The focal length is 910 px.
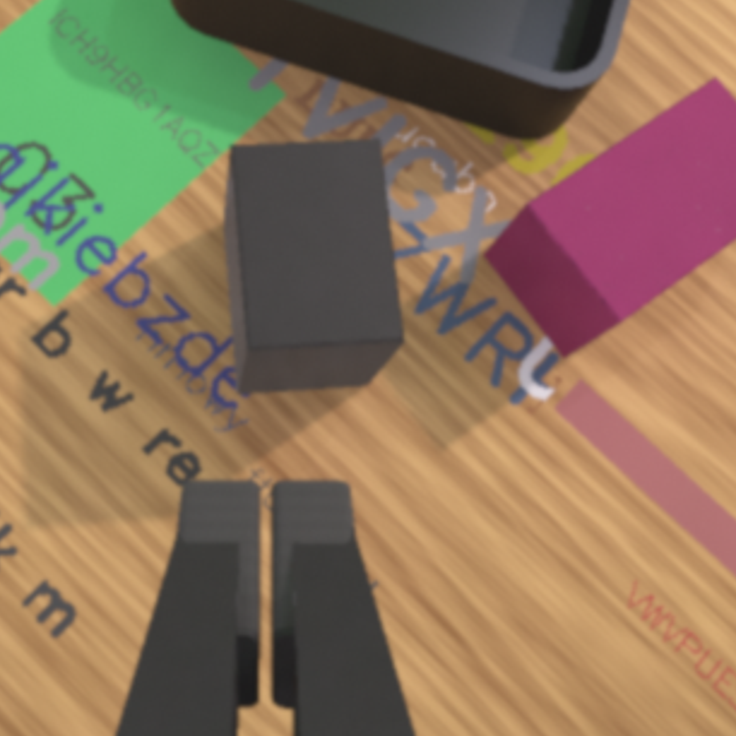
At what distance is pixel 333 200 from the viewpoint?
6.61 inches

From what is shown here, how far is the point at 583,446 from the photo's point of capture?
20.5cm

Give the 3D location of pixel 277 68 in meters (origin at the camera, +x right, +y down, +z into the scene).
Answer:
(-0.021, -0.070, 0.214)

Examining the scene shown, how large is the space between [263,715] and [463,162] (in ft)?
0.43

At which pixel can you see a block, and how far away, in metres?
(309, 265), 0.164 metres

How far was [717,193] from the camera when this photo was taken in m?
0.19

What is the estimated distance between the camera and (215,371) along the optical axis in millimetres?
193

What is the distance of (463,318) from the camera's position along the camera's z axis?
20.7cm

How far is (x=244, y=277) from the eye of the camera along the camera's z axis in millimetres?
161

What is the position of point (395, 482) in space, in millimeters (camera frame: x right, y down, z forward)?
(6, 24, 195)

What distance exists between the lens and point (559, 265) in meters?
0.19

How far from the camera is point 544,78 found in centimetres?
19.9
